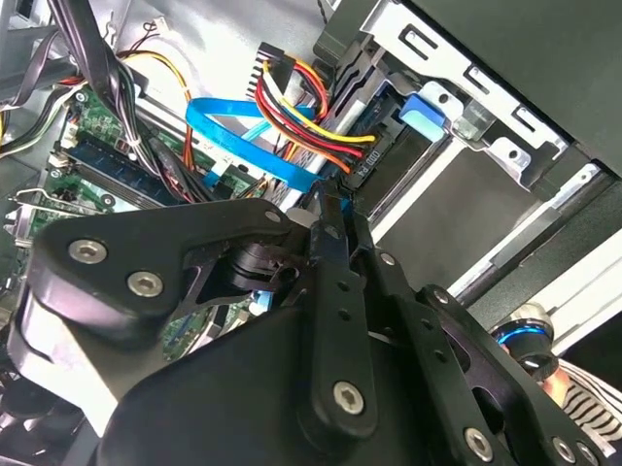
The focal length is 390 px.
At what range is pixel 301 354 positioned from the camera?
73mm

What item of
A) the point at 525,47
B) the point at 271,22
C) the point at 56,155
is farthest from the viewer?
the point at 56,155

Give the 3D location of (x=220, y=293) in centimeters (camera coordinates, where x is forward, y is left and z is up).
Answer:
(10.5, 2.4, -1.7)

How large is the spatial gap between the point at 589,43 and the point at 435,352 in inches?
3.97

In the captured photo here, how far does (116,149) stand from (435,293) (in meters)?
0.264

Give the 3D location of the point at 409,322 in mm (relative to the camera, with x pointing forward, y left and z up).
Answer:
(90, -24, -21)

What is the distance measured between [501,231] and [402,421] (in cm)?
11.5

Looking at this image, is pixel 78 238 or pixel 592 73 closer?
pixel 78 238

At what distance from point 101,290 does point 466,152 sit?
0.783 ft

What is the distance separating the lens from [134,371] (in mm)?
65

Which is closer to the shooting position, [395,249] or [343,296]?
[343,296]

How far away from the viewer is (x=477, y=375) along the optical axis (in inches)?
3.92

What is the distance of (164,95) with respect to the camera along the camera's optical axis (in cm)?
28.5

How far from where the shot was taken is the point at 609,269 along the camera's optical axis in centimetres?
36.8

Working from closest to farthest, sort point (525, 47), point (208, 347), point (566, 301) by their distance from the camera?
point (208, 347)
point (525, 47)
point (566, 301)

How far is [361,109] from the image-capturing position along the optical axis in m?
0.147

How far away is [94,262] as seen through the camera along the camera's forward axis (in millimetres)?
68

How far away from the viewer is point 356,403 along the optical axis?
0.205 feet

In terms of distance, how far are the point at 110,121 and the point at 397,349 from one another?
281 millimetres

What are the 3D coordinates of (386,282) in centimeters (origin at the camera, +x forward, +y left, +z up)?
(11.3, -2.3, -1.5)

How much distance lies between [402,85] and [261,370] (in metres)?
0.112

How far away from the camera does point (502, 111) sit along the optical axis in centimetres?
12.5

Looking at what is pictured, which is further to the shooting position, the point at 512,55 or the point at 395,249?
the point at 395,249
